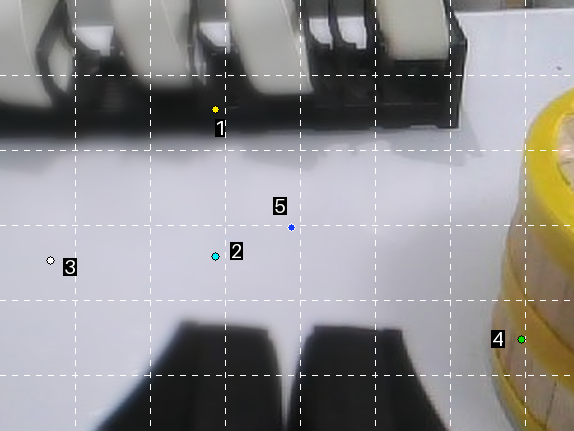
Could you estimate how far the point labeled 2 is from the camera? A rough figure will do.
around 58 centimeters
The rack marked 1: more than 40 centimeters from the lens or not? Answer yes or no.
yes
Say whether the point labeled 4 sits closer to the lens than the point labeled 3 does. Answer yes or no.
yes
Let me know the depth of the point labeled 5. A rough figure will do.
around 60 centimeters
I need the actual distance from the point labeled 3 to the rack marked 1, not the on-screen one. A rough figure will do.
around 19 centimeters
